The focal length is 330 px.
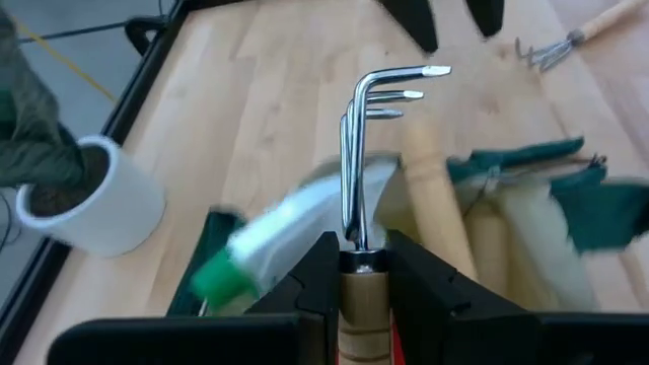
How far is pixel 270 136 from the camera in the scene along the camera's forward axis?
0.366 metres

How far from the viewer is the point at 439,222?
122 millimetres

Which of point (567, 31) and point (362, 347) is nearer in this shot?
point (362, 347)

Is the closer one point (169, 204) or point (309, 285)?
point (309, 285)

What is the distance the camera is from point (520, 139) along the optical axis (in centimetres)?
29.9

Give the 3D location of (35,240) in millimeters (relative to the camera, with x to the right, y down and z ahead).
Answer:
(-292, 55, 326)

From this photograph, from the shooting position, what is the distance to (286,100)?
392mm

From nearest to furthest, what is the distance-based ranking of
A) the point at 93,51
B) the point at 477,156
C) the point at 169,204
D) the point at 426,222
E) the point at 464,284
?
the point at 464,284 → the point at 426,222 → the point at 477,156 → the point at 169,204 → the point at 93,51

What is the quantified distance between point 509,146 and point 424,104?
9.4cm

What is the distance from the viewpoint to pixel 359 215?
3.81 inches

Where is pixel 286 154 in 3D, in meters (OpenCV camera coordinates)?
(-0.043, -0.033, 0.346)

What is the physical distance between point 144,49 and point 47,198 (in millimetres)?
344

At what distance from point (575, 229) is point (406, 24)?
0.112 meters

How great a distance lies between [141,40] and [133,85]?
127mm

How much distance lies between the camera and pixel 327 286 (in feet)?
0.224

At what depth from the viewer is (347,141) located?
103mm

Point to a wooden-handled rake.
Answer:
(361,152)

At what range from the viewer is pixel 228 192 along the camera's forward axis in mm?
334
